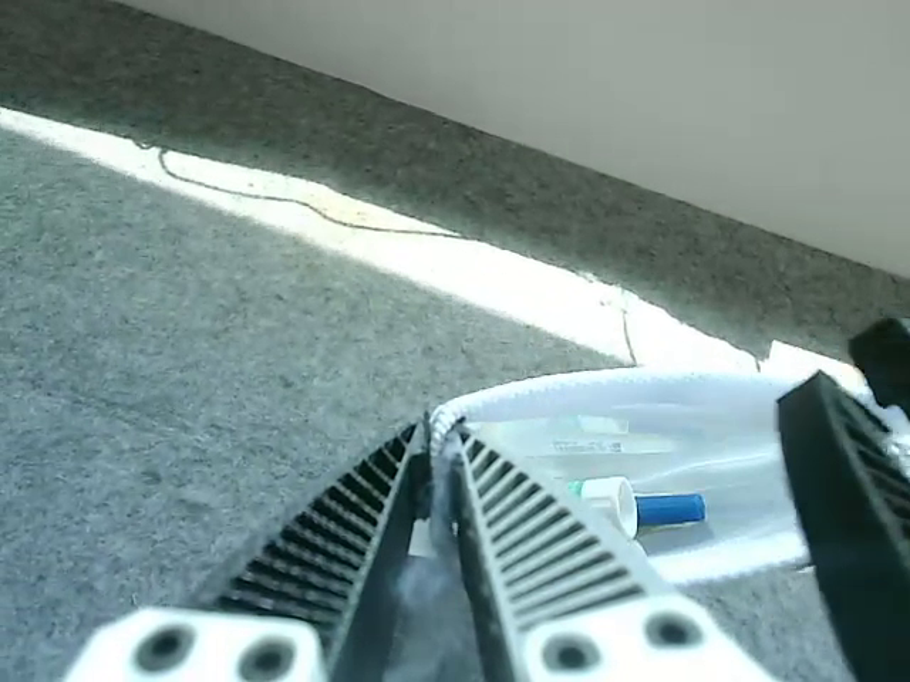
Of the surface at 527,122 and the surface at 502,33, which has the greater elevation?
surface at 502,33
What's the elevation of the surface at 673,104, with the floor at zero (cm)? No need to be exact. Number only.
7
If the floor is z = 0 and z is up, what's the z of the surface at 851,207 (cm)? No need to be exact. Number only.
4
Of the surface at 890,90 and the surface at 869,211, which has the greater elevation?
surface at 890,90
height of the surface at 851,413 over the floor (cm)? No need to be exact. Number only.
23
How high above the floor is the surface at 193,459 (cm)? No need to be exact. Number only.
0
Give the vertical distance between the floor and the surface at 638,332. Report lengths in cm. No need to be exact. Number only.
0
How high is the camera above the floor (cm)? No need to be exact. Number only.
30
